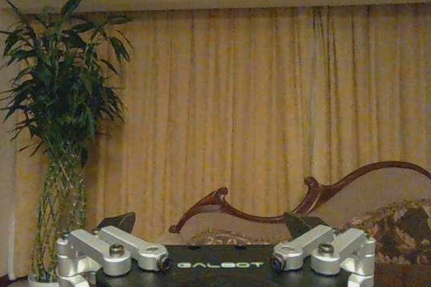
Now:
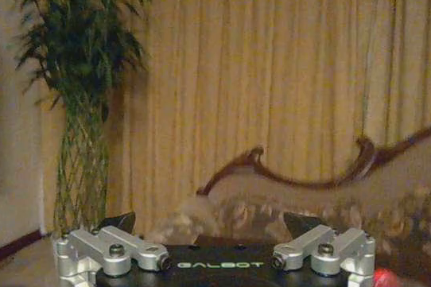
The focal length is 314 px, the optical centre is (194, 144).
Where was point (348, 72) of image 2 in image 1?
[296, 122]
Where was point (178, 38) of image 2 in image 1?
[150, 91]
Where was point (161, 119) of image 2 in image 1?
[135, 163]
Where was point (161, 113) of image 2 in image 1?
[135, 158]
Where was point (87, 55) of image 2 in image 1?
[71, 106]
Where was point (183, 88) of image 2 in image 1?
[155, 135]
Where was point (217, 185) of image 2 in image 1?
[187, 223]
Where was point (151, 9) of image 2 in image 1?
[127, 67]
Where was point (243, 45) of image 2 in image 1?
[208, 99]
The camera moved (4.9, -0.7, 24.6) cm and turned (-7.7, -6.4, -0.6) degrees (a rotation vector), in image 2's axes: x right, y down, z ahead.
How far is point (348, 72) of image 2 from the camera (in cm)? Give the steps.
Same point in image 1: (296, 122)
Lens distortion: small
With the camera's turn undone = (296, 122) rotated by (7.7, 6.4, 0.6) degrees = (339, 78)
Parallax in x = 339 − 348 = -9 px, too small to triangulate
Depth by eye ≈ 210.4 cm
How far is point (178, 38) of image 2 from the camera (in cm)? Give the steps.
Same point in image 1: (150, 91)
Lens distortion: small
With the camera's turn undone = (150, 91) rotated by (7.7, 6.4, 0.6) degrees = (185, 47)
Parallax in y = 47 − 38 = 9 px, too small to triangulate
Depth by eye ≈ 233.7 cm
